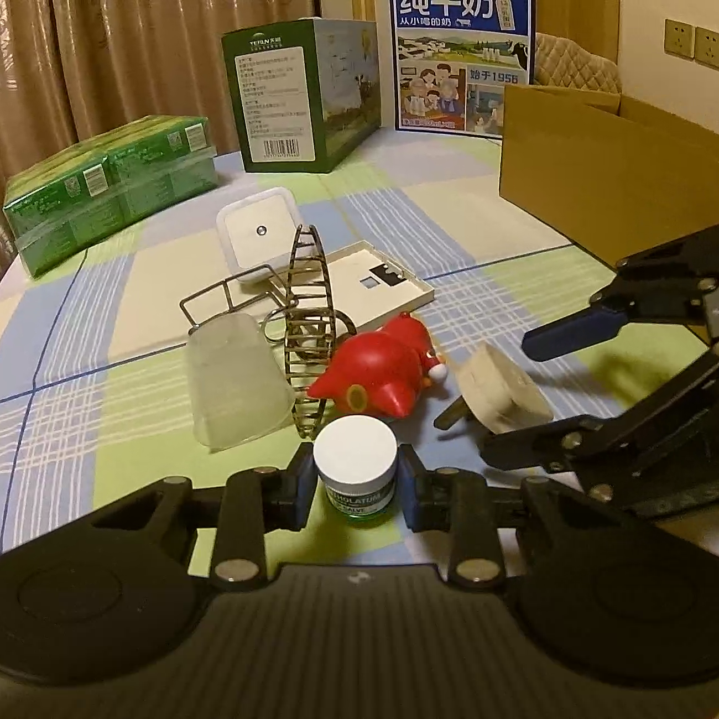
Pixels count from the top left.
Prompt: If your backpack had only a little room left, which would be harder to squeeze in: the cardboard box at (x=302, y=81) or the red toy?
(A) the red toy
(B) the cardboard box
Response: (B)

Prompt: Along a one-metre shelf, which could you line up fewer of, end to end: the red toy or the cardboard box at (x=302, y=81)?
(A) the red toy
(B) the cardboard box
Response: (B)

